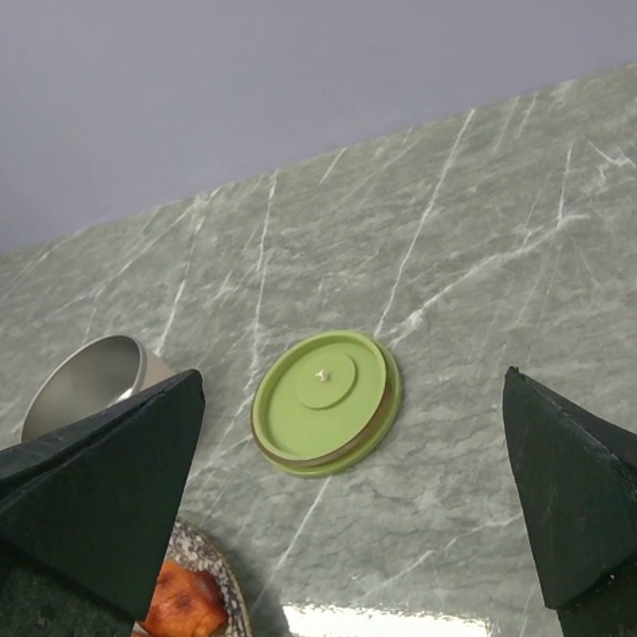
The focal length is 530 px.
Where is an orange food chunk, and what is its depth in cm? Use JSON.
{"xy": [187, 609], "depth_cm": 29.5}
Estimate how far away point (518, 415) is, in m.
0.132
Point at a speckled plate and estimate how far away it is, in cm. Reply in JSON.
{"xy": [192, 549], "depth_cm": 33.1}
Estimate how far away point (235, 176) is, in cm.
66.7
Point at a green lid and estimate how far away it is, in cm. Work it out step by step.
Pixel: (326, 402)
Edges: (269, 459), (381, 348)
Size in the image = √((381 - 269)² + (459 - 348)²) = 158 px
Real size ≈ 10.8 cm
Distance = focal length · real size / size in the image = 530 · 10.8 / 158 = 36.2 cm
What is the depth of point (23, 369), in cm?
59.3
